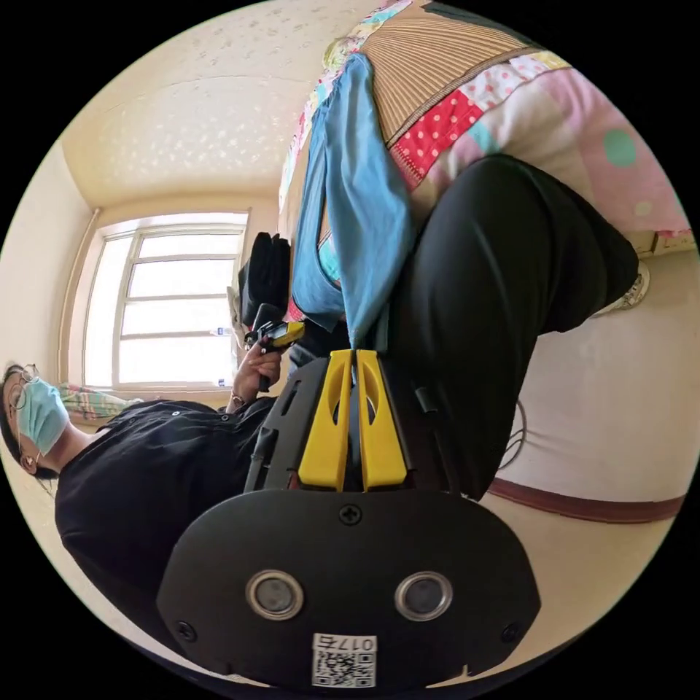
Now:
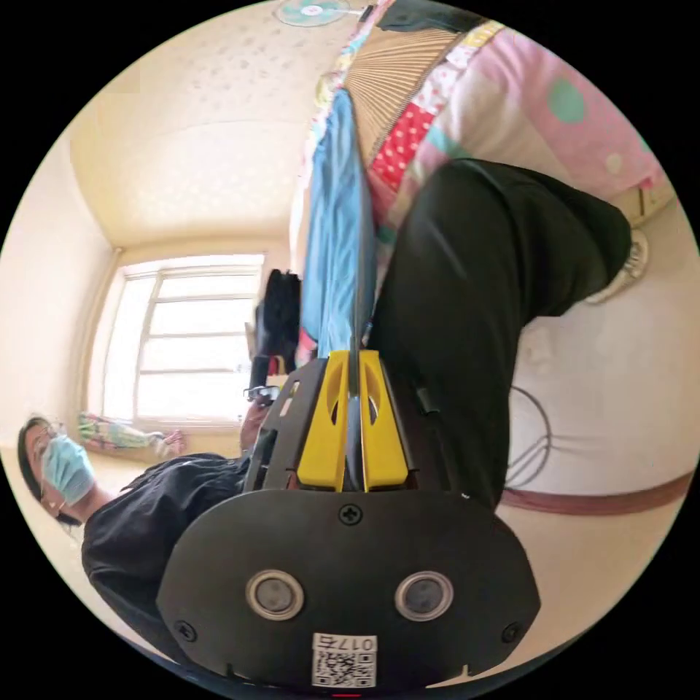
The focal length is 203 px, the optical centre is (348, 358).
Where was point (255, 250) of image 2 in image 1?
[240, 208]
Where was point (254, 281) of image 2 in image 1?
[237, 241]
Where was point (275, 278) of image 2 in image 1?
[263, 243]
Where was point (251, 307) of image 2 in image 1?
[234, 269]
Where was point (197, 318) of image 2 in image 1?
[178, 280]
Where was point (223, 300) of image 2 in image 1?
[205, 261]
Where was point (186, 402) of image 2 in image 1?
[167, 369]
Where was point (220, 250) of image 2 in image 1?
[203, 208]
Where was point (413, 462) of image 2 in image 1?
on the gripper
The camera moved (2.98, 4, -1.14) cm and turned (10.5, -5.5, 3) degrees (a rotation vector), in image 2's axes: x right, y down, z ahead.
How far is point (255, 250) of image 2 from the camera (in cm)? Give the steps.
Same point in image 1: (240, 208)
Lens distortion: too large to triangulate
Depth ≈ 212.9 cm
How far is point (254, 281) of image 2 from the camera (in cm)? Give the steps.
Same point in image 1: (237, 241)
Lens distortion: too large to triangulate
Depth ≈ 228.2 cm
